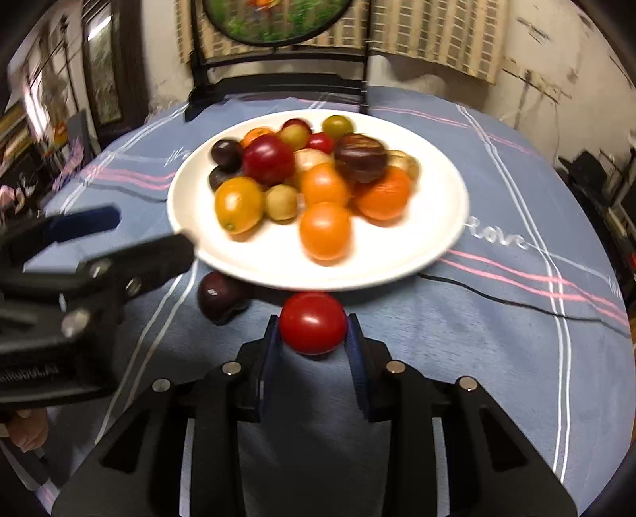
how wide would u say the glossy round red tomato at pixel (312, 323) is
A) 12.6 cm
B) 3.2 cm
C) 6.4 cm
B
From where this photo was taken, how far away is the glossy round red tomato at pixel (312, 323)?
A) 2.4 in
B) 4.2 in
B
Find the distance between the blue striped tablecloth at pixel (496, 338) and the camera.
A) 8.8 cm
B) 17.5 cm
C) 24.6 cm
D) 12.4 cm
D
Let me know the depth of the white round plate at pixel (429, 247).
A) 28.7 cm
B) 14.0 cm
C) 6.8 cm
B
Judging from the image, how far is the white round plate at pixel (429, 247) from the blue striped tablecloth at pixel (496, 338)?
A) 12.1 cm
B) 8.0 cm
B
